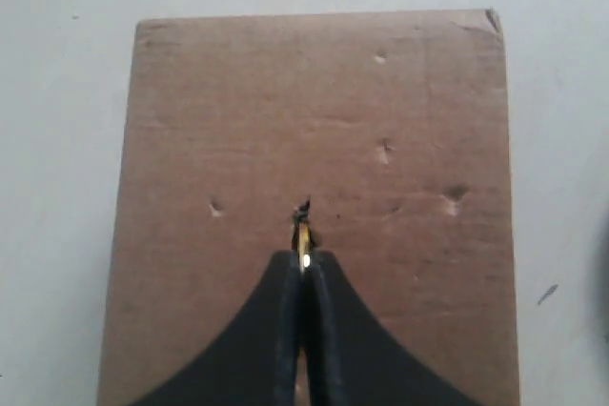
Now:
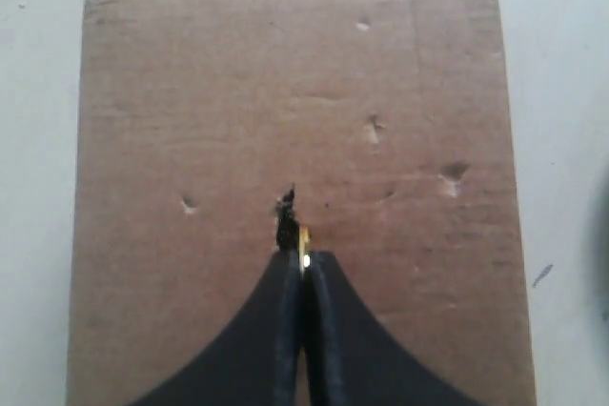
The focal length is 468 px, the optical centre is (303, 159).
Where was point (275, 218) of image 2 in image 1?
[292, 225]
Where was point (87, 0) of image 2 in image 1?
[139, 23]
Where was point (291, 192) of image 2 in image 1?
[307, 202]
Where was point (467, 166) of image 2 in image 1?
[467, 189]
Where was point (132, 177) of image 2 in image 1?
[169, 181]
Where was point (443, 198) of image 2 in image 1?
[444, 216]
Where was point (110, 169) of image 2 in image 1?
[149, 173]
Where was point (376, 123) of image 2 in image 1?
[387, 146]
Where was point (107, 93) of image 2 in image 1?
[151, 107]
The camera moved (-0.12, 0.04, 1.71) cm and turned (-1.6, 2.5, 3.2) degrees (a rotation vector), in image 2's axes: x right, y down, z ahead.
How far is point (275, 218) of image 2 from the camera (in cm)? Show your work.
Match in image 1: (292, 225)
Lens distortion: small
Corrected for the turn = (292, 225) rotated by (1.6, -2.5, -3.2) degrees = (275, 213)
Shift in y = 213 − 218 = -5 px, too small to triangulate
Depth by eye ≈ 13.9 cm
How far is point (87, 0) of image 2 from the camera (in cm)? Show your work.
Match in image 1: (139, 23)
Lens distortion: small
Corrected for the turn = (139, 23) rotated by (1.6, -2.5, -3.2) degrees = (106, 16)
Shift in x = 106 − 87 = 19 px
Pixels from centre = 106 − 303 = -197 px
Depth = (focal length × move right − pixels from centre × move ahead) / shift = (468 × (-0.12) − (-197) × 1.71) / 19 = (-56.16 − (-336.87)) / 19 = 280.71 / 19 = 14.8 cm
